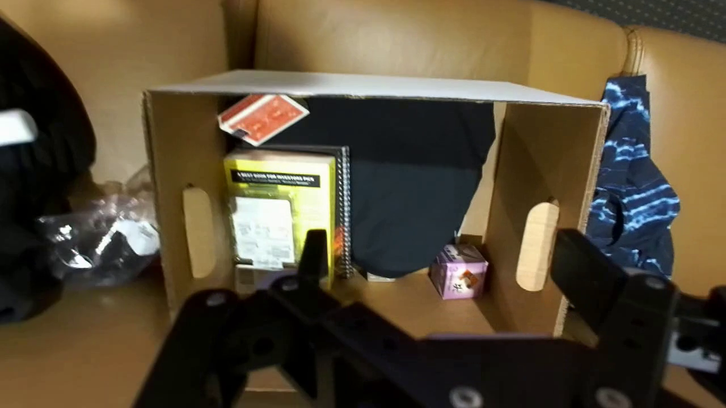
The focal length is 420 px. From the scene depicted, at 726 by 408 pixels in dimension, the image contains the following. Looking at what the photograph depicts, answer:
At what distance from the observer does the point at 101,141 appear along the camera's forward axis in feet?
1.775

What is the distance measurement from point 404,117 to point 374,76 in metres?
0.068

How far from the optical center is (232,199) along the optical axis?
0.563m

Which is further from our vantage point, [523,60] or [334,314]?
[523,60]

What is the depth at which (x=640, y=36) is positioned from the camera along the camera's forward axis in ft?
2.132

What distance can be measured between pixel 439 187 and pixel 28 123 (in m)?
0.484

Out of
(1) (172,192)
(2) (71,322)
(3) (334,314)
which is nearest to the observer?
(3) (334,314)

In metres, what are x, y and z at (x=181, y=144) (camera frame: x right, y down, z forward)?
(-0.175, -0.057, 0.395)

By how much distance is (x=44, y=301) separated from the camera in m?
0.543

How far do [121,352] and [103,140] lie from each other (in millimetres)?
268

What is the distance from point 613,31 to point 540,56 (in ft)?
0.422

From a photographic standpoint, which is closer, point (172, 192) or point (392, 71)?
point (172, 192)

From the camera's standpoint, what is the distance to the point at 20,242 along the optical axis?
51.1 centimetres

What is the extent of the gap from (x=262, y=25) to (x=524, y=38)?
14.94 inches

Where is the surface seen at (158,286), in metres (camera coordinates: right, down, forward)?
(-0.295, 0.117, 0.594)

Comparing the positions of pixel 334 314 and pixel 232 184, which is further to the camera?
pixel 232 184

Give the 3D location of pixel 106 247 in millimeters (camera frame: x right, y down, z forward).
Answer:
(-343, 58, 551)

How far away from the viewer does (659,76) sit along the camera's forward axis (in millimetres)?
644

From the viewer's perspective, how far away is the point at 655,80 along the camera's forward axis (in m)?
0.645

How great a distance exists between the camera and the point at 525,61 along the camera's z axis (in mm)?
624

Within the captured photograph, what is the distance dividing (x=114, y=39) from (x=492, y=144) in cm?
51.5

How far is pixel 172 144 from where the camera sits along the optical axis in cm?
37.4

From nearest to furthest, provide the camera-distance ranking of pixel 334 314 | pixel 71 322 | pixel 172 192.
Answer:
pixel 334 314 → pixel 172 192 → pixel 71 322
